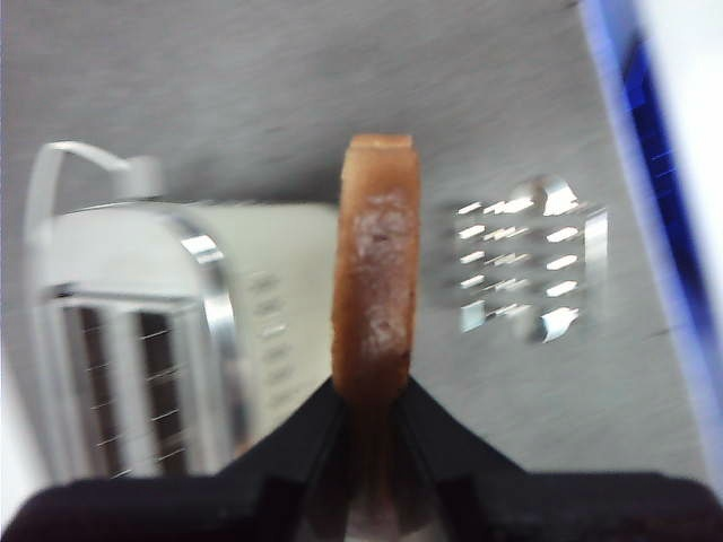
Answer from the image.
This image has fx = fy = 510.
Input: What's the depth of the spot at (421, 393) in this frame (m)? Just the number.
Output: 0.125
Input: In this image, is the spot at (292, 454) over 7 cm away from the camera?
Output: Yes.
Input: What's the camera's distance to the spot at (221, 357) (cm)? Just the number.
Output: 25.8
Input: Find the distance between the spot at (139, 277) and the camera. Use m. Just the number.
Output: 0.270
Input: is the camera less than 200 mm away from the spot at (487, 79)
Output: No.
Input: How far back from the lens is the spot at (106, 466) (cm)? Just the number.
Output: 33.4
